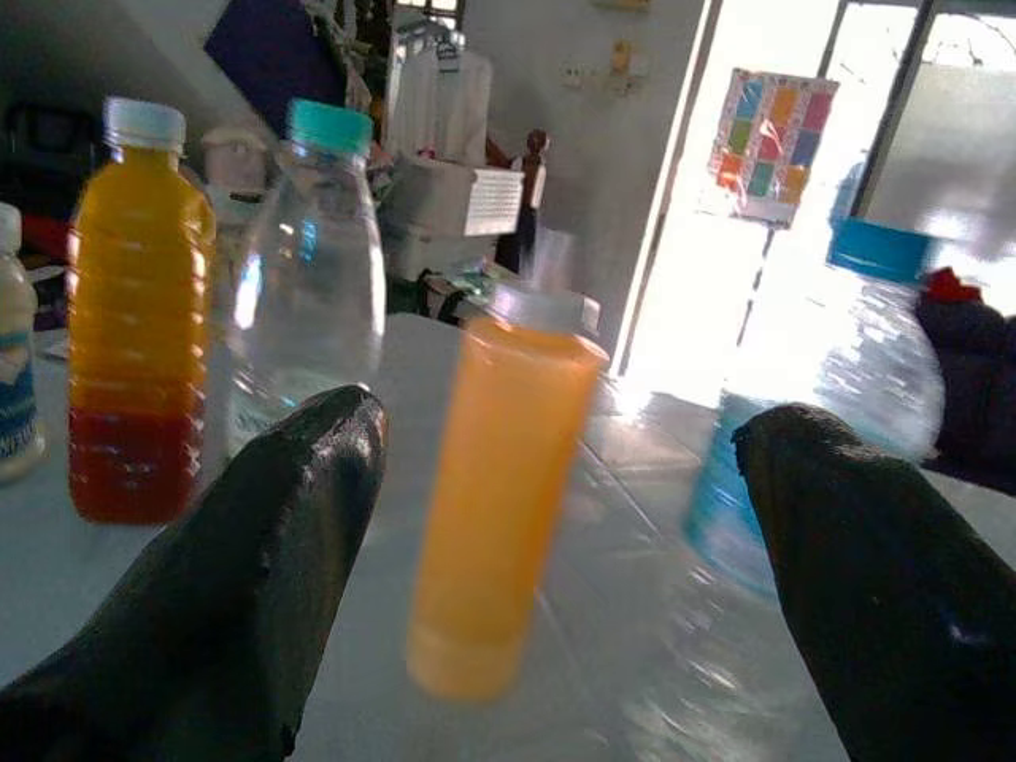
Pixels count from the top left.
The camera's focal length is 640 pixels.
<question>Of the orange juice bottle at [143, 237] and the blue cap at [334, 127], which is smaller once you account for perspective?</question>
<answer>blue cap</answer>
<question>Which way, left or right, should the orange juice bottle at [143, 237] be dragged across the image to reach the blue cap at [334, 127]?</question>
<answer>right</answer>
